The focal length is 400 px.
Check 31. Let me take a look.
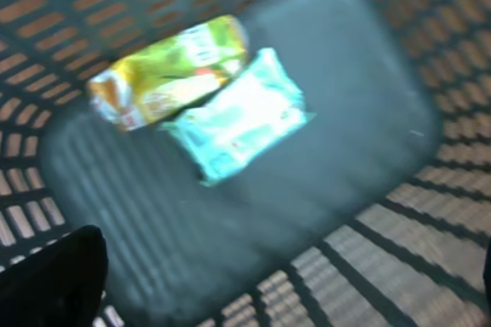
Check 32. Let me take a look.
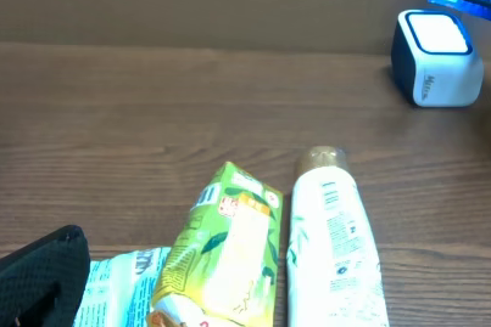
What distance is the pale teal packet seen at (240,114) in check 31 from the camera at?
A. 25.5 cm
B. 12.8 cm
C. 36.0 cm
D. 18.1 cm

C

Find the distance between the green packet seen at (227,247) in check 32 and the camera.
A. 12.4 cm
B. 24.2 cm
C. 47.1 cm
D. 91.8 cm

B

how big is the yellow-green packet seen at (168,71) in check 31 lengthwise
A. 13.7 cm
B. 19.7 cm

A

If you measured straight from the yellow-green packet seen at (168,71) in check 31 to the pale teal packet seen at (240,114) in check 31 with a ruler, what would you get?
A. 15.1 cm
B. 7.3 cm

B

